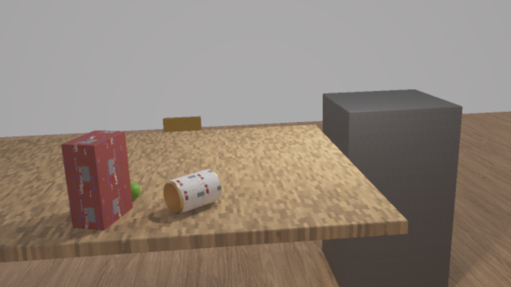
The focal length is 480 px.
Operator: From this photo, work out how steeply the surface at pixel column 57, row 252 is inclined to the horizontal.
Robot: 90 degrees
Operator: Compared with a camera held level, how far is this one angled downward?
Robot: 15 degrees
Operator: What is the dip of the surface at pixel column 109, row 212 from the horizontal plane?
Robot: 90 degrees
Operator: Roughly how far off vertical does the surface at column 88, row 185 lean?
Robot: 0 degrees
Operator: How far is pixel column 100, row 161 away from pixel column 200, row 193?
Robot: 0.218 m
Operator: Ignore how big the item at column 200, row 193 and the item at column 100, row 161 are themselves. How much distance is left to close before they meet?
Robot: 0.075 m
